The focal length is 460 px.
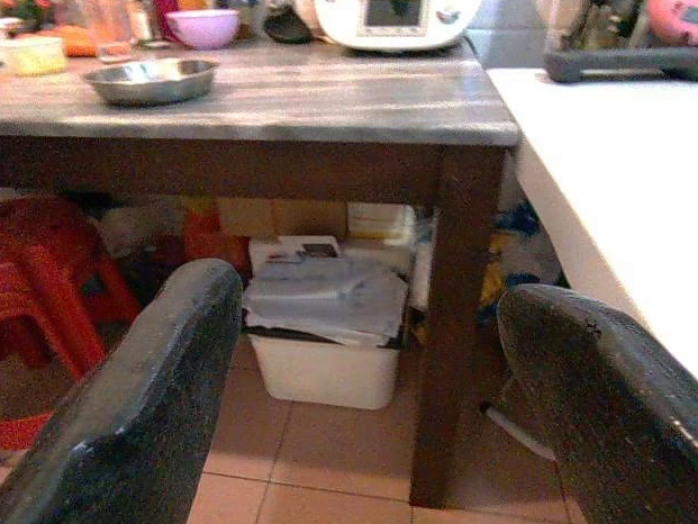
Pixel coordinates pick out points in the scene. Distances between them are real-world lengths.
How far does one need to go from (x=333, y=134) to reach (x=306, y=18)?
2.105 ft

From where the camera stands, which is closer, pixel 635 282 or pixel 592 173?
pixel 635 282

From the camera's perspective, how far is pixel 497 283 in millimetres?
793

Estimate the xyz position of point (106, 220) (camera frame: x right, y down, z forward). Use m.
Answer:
(-0.596, -0.101, 1.108)

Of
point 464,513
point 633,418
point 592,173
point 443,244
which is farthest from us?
point 464,513

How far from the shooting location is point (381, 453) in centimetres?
90.7

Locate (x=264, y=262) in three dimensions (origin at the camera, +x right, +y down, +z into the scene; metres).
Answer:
(-0.199, 0.001, 1.068)

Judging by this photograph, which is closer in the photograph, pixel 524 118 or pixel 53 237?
pixel 524 118

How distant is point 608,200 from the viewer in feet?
0.90

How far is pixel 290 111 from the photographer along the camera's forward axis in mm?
461

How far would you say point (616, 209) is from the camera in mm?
263

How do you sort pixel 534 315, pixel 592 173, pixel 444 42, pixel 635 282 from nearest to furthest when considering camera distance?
pixel 534 315 < pixel 635 282 < pixel 592 173 < pixel 444 42

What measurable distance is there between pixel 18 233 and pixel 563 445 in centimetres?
94.1

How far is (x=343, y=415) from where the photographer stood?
3.236 feet

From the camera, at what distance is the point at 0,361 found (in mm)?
1005

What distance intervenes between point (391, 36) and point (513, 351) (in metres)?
0.72

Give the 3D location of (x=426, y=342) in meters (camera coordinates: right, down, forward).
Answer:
(0.101, 0.105, 0.593)

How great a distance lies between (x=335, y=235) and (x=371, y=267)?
0.12m

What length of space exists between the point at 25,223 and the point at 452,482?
0.92 m

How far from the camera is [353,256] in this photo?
100.8 cm

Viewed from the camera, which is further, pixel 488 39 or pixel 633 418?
pixel 488 39

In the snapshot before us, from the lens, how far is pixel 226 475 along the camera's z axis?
883mm

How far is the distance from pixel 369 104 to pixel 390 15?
0.34m
